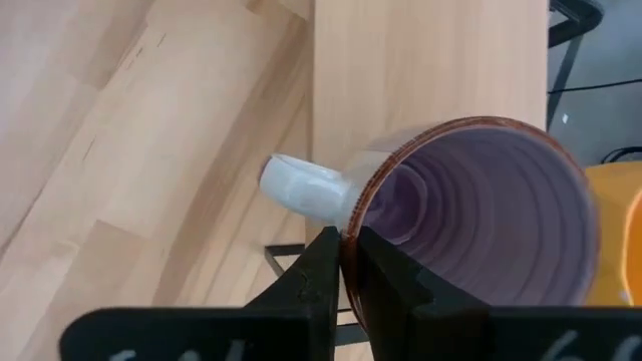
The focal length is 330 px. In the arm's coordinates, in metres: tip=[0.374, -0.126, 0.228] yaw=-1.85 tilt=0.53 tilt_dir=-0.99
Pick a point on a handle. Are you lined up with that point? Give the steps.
Handle: pixel (301, 192)
Going straight down, the gripper lands at: (247, 208)
Offset right in the picture ≈ -0.011 m (measured in the arm's xy plane; from this camera angle, the point appears right of the landing spot)
Offset up in the picture ≈ 0.016 m
Picture right, in the arm's axes = (cos(yaw), sin(yaw)) = (cos(-1.85), sin(-1.85)) = (-0.276, -0.961)
Picture up, in the arm's axes = (-sin(yaw), cos(yaw)) = (0.961, -0.276)
Move = offset right × picture right + offset up × picture up = -0.011 × (-0.276, -0.961) + 0.016 × (0.961, -0.276) = (0.018, 0.006) m
Goal = tip + move = (0.374, -0.126) + (0.018, 0.006) = (0.392, -0.120) m
Distance to move = √(0.018² + 0.006²) = 0.019 m
Lined up (within 0.02 m)? 0.019 < 0.02, so yes
